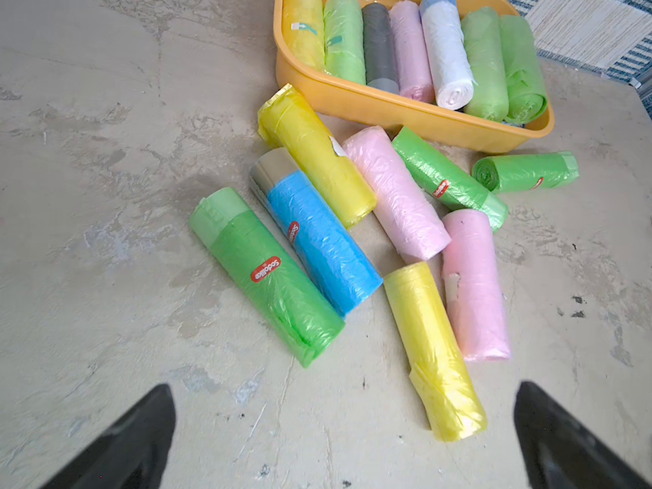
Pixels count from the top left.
distance from the bright green roll at (263, 274) to the blue roll at (324, 247) is roughly 5.3 centimeters
The bright green roll at (263, 274) has a depth from the camera of 26.5 centimeters.
The maximum extent of the blue roll at (324, 247) is roughly 14.4 centimeters.
The estimated width of the blue roll at (324, 247) is 4.4 centimeters.
The distance between the lens and the blue roll at (324, 247) is 28.8 centimeters.
